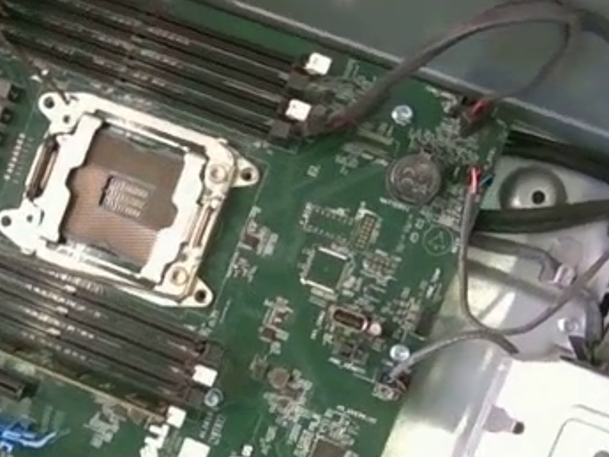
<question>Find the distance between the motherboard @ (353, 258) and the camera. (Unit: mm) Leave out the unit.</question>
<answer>304</answer>
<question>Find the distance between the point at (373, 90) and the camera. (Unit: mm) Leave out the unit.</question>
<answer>248</answer>
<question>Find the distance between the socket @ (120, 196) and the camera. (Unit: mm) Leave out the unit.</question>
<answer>300</answer>
